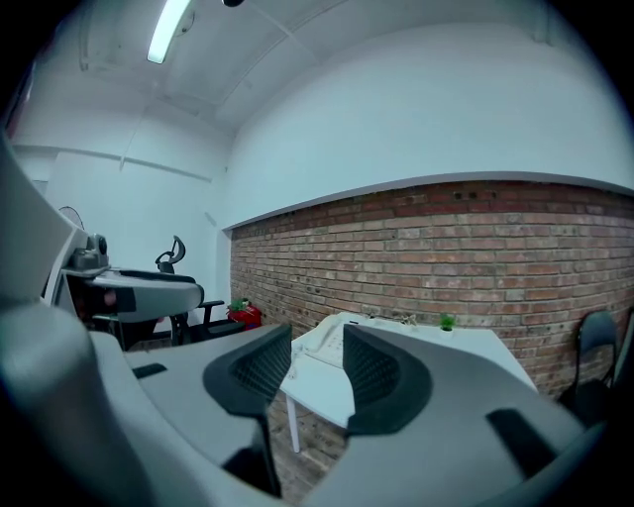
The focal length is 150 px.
Q1. Does the telephone at (x=323, y=344) lie farther from the camera than the surface at (x=257, y=228)?
1: Yes 2: No
A1. 2

Q2. Camera-wise, the surface at (x=304, y=251) or the surface at (x=404, y=202), which is closer?
1: the surface at (x=404, y=202) 2: the surface at (x=304, y=251)
A2. 1

Q3. Which is closer: the surface at (x=430, y=168), the surface at (x=340, y=382)?
1: the surface at (x=340, y=382) 2: the surface at (x=430, y=168)
A3. 1

Q4. Quick one: depth of the surface at (x=277, y=318)?
1: 118.8 cm 2: 55.7 cm 3: 81.4 cm
A4. 1

